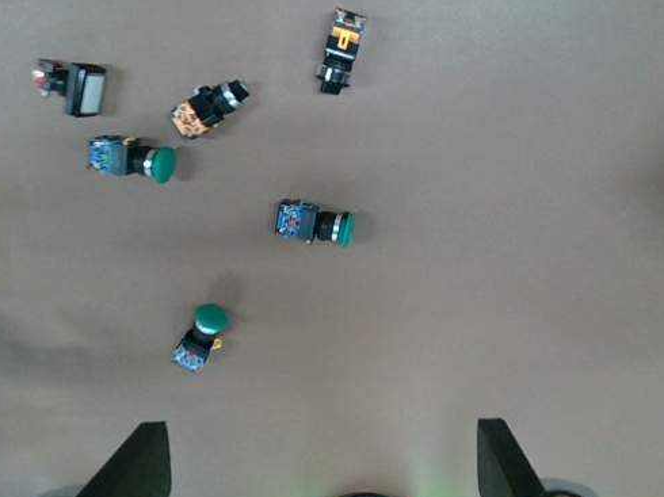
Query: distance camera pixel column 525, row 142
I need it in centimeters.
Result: Roughly 52.7 centimeters.
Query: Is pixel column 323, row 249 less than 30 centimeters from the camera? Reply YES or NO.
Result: NO
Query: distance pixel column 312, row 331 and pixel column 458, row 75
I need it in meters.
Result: 0.328 meters
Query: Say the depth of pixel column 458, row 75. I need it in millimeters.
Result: It's 509 millimeters away.
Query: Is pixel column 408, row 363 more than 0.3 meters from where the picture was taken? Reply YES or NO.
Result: YES
